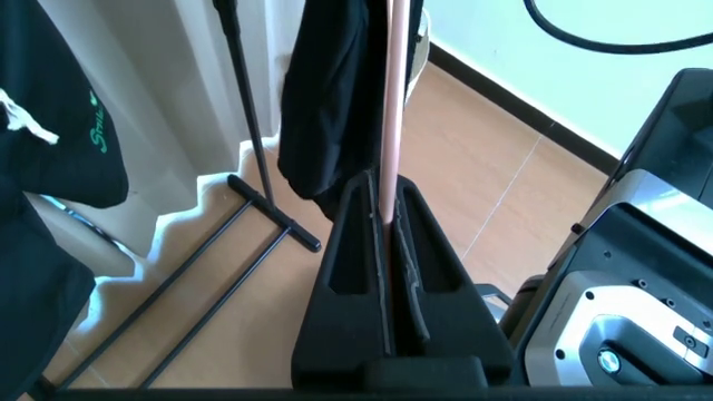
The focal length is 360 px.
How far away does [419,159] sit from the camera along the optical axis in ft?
4.64

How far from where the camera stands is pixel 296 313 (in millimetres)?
1119

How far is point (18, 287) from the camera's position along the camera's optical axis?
0.36 meters

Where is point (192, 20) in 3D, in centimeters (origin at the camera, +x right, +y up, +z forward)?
(-32.0, 36.7, 72.3)

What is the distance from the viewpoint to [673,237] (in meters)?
0.33

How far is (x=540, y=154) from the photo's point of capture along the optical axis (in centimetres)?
148.3

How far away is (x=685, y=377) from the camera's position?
0.29 m

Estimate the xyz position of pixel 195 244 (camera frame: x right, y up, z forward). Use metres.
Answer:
(-0.508, -0.138, 1.179)

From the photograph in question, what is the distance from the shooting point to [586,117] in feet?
4.38

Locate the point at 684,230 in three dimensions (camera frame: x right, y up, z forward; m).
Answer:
(0.311, -0.026, 0.330)

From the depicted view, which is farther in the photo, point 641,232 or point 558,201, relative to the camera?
point 558,201

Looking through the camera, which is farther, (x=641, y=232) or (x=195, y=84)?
(x=195, y=84)

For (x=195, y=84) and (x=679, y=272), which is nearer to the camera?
(x=679, y=272)

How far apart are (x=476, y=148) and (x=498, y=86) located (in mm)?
282

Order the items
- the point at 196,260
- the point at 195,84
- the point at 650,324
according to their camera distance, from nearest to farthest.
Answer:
the point at 650,324 → the point at 195,84 → the point at 196,260

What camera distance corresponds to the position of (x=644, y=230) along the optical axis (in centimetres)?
34.5

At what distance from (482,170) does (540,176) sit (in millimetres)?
241

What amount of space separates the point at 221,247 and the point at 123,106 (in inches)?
22.69

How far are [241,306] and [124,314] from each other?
33.6 centimetres

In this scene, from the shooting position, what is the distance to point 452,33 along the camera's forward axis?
1.48 m

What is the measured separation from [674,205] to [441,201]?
996 mm

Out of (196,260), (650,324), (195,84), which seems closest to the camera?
(650,324)

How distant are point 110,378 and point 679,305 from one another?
123.4cm
